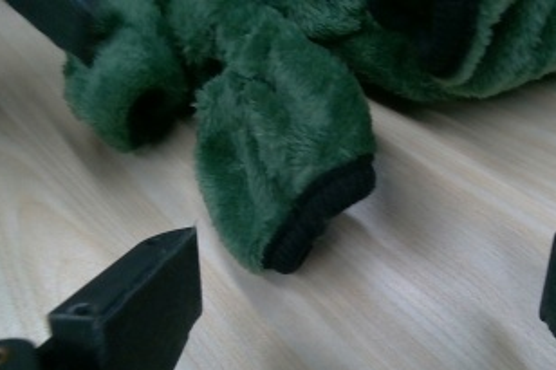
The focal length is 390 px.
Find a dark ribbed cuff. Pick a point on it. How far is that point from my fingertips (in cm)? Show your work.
Where the fingertips would meet: pixel (362, 239), depth ≈ 11.2 cm
Dark ribbed cuff: pixel (318, 217), depth ≈ 10.4 cm
Ahead = object depth − fingertip depth = 10.4 − 11.2 = -0.8 cm
Right of the fingertips ≈ -1.2 cm
Down from the fingertips ≈ -0.6 cm
Straight-line distance = √(ahead² + right² + down²) = √((-0.8)² + (-1.2)² + (-0.6)²) = 1.6 cm
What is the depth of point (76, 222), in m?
0.148
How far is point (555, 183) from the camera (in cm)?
13.7
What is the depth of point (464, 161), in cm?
14.5
